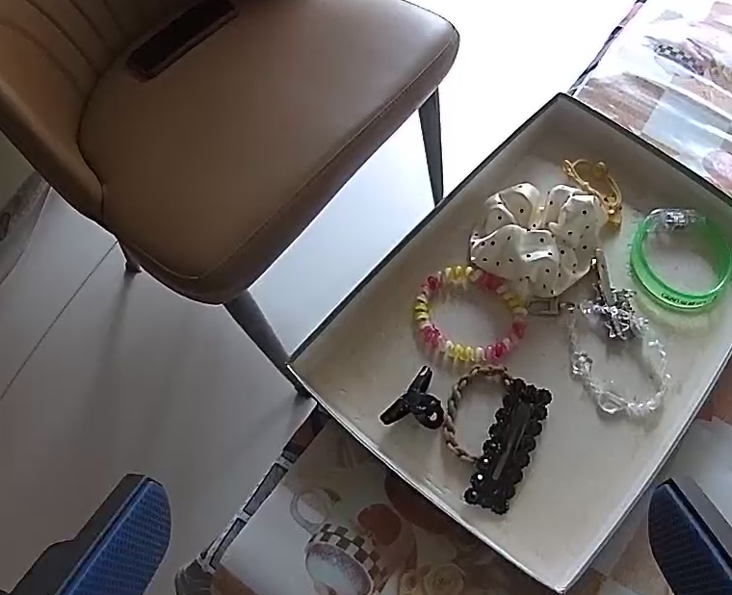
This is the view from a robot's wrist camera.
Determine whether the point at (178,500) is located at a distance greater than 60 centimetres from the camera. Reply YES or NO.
YES

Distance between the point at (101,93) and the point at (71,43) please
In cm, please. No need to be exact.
9

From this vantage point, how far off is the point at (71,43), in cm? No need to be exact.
72

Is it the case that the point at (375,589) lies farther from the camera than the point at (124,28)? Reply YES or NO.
NO

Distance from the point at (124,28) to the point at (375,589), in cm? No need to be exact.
83

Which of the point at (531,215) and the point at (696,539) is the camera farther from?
point at (531,215)

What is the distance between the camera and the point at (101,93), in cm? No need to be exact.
74

